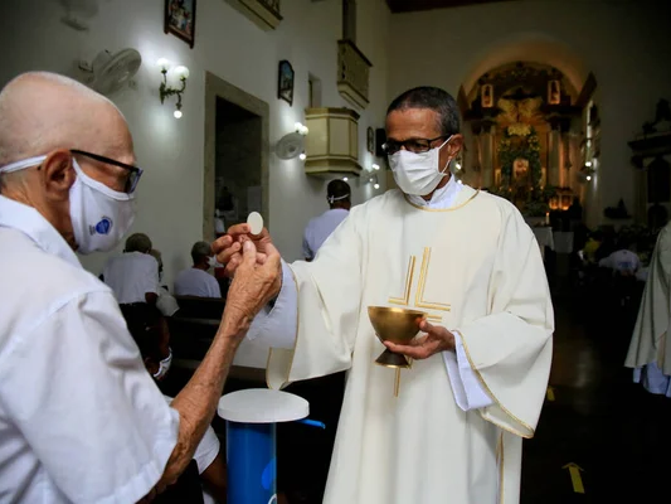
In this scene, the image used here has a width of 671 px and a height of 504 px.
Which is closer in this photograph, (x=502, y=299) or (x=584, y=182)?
(x=502, y=299)

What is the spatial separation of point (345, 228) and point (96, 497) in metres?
1.35

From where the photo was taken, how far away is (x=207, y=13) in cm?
763

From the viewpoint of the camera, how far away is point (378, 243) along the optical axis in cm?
213

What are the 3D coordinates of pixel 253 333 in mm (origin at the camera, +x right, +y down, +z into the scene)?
(-250, 248, 1805)

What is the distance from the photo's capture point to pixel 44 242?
1.15 meters

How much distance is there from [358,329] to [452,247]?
44 cm

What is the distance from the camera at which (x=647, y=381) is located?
630 centimetres

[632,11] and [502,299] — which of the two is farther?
[632,11]

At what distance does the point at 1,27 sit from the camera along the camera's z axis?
468 cm

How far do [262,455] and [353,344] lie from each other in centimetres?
57

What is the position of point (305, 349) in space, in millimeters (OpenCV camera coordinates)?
(-96, 309, 1872)

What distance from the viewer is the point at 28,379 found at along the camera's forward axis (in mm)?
975

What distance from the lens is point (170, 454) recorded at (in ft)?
3.77

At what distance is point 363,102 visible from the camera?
14.8m

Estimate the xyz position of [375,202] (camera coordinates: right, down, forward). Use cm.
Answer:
(15, -19, 226)

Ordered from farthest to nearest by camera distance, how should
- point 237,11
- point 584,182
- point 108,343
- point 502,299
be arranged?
point 584,182 → point 237,11 → point 502,299 → point 108,343

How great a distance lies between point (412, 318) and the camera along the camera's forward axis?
169cm

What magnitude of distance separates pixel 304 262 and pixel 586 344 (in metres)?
8.22

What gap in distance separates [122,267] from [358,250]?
332 centimetres

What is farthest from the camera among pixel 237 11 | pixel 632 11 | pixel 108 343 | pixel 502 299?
pixel 632 11

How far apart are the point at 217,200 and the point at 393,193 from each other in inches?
287

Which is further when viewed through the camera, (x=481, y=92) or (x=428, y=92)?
(x=481, y=92)
